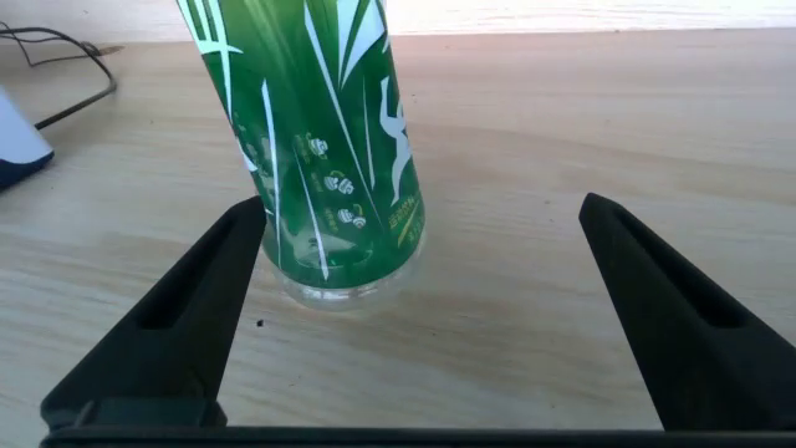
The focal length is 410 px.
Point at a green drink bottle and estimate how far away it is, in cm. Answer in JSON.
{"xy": [296, 54], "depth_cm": 10.3}
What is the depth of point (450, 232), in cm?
20.2
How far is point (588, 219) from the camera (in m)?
0.113
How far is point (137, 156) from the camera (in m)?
0.299
